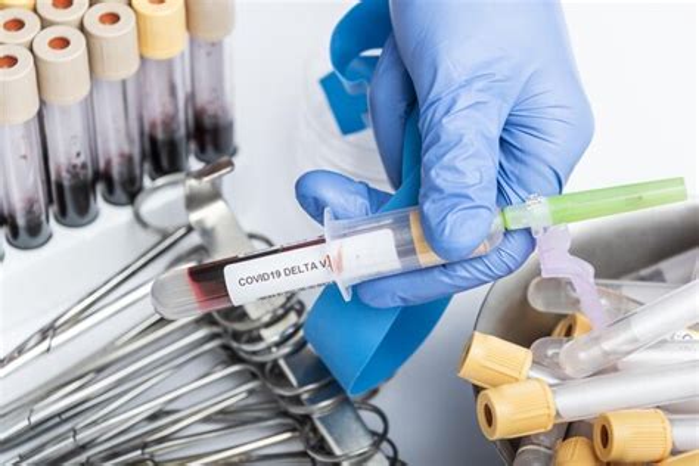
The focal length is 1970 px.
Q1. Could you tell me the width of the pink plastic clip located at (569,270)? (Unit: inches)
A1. 0.5 in

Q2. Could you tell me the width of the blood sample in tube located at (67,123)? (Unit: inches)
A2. 0.6 in

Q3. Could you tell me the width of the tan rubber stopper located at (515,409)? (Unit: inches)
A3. 0.6 in

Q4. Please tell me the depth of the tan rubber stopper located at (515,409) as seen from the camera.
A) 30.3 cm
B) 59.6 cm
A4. B) 59.6 cm

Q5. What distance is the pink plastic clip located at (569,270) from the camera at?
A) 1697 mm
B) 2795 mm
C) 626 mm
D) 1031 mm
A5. C) 626 mm

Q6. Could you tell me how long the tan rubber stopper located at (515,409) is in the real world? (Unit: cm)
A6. 2.3 cm

